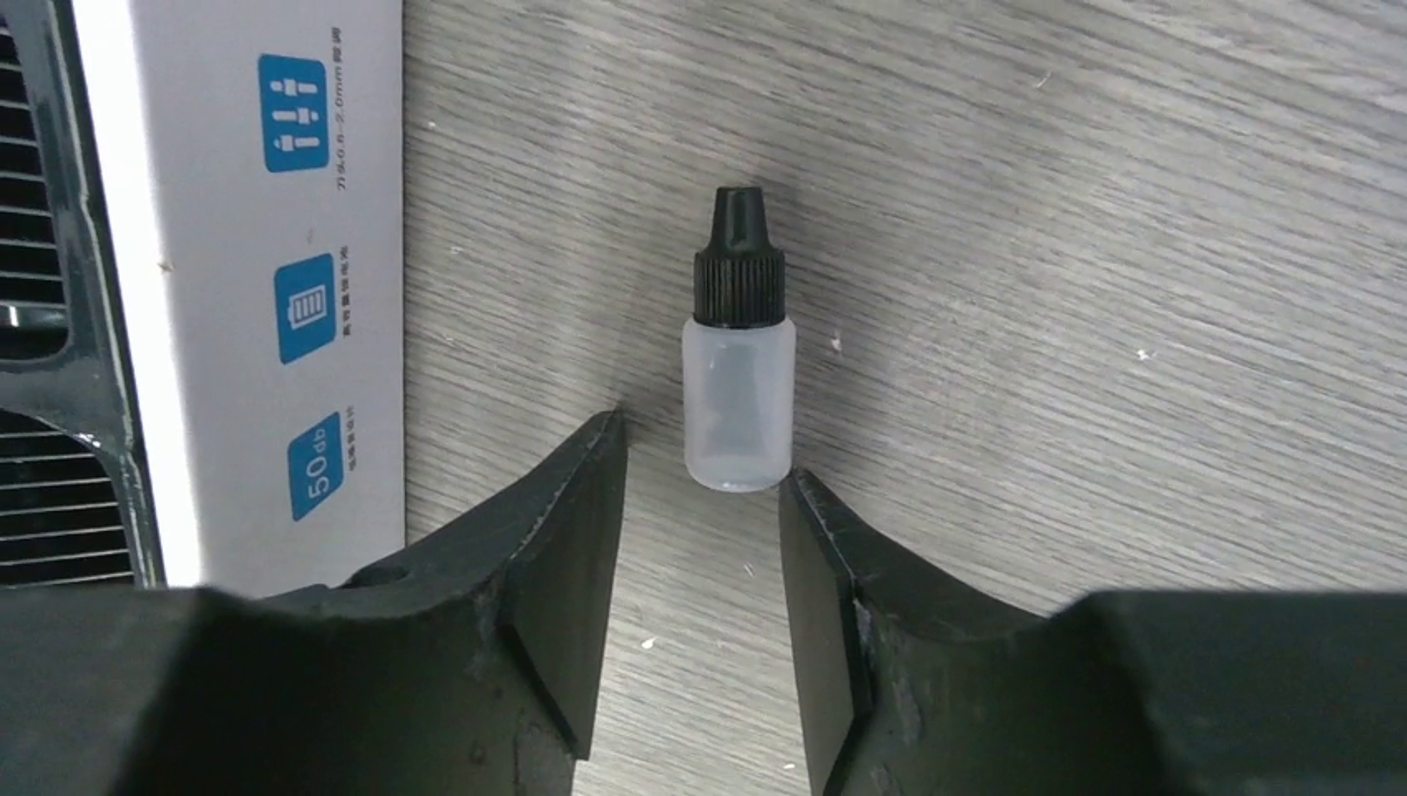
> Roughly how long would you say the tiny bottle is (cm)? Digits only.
5.5
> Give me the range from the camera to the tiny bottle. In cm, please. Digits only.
12.3
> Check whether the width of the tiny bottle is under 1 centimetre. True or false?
false
